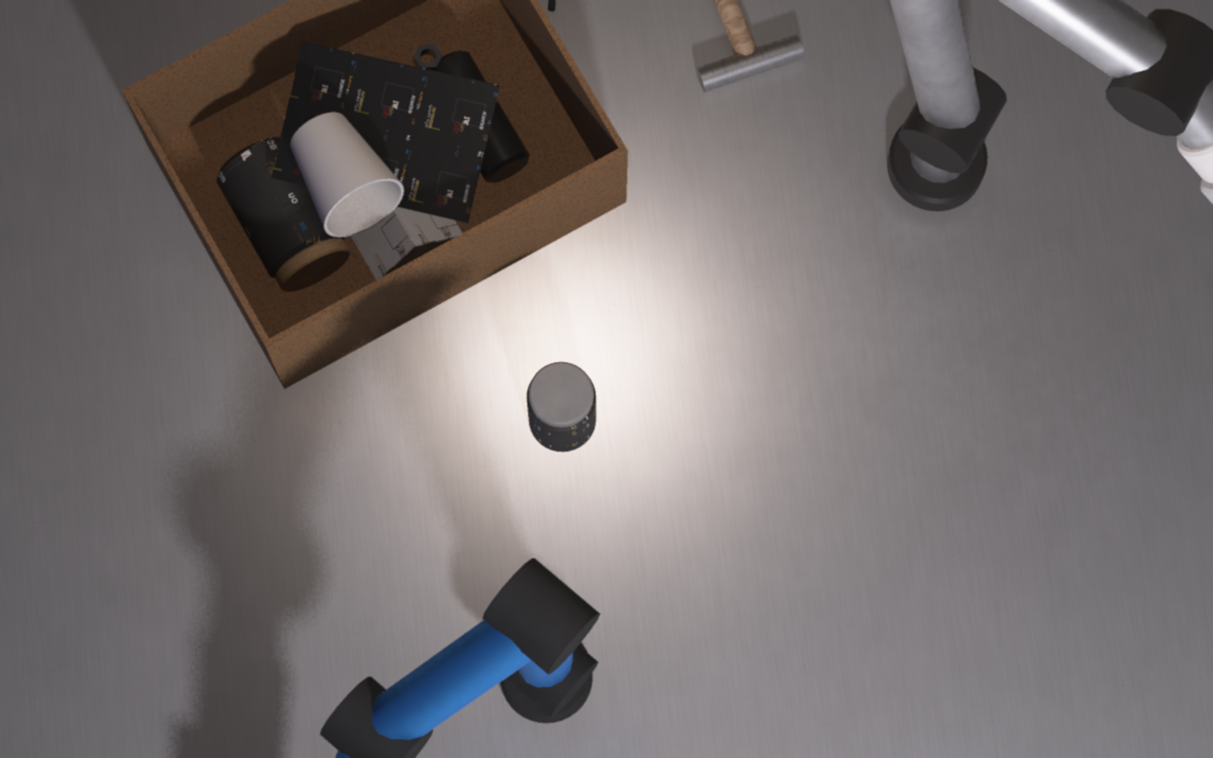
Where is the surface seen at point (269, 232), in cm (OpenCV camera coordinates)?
(-33.6, -14.6, 299.6)

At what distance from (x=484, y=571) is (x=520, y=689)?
16.8cm

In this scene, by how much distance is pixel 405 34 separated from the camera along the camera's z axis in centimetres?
313.1

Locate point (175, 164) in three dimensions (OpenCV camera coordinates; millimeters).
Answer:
(-444, -221, 3096)

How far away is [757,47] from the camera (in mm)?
3109

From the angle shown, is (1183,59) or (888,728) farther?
(888,728)

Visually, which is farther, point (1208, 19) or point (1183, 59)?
point (1208, 19)

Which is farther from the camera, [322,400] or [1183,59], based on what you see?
[322,400]

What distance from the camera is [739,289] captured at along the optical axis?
306.9cm

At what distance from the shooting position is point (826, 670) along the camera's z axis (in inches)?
117.17

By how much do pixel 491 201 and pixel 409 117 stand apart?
0.160 metres

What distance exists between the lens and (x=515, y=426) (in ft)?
9.955

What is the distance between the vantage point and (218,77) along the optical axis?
3.024 m

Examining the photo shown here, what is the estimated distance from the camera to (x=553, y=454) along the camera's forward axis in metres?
3.028

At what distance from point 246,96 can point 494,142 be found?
0.272 meters

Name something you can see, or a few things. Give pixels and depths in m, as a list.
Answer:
- hammer (745,51): 3.104 m

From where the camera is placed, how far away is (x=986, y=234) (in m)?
3.084

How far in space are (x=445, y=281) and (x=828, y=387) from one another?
402 mm
